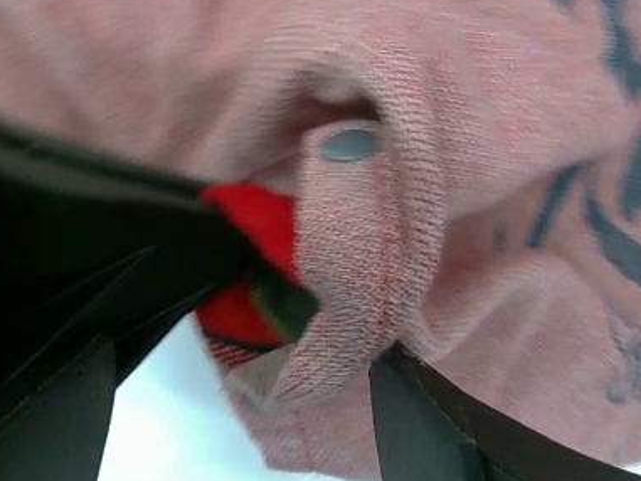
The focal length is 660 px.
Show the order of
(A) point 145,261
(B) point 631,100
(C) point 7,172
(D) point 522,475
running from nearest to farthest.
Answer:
(D) point 522,475 < (C) point 7,172 < (A) point 145,261 < (B) point 631,100

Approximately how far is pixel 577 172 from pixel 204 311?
183 millimetres

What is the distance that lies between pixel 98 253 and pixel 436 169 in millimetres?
71

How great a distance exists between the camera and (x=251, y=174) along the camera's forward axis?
0.612 ft

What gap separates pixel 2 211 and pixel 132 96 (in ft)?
0.57

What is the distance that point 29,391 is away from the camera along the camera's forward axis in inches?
3.99

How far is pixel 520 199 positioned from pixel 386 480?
0.575 ft

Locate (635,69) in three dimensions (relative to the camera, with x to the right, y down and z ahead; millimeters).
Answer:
(126, -68, 278)

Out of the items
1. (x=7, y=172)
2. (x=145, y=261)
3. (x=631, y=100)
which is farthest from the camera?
(x=631, y=100)

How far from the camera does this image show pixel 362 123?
0.466 ft

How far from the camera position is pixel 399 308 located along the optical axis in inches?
5.32

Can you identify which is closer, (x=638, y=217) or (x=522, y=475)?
(x=522, y=475)

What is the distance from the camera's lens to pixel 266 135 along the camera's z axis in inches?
6.61

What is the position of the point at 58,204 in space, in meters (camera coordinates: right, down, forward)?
(-0.049, -0.007, 0.120)

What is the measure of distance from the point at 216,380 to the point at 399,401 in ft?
0.60

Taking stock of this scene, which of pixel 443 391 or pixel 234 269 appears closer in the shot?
pixel 443 391

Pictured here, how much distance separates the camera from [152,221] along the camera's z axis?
141mm

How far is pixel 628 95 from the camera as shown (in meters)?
0.28

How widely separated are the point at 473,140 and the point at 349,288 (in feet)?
0.15

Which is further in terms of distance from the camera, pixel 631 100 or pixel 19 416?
pixel 631 100

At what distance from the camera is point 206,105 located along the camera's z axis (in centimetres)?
27.3

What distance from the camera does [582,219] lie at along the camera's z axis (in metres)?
0.28

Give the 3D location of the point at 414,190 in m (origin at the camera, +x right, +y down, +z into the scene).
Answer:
(0.019, -0.010, 0.135)
